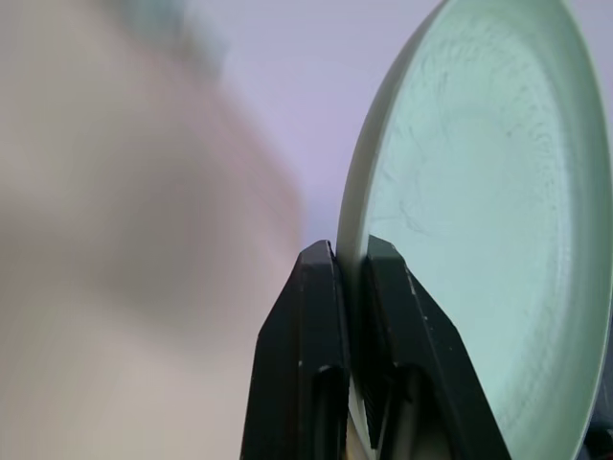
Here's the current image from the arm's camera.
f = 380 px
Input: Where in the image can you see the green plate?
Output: [480, 240]
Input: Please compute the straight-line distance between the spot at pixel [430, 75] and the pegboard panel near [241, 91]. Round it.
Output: no pegboard panel in this image
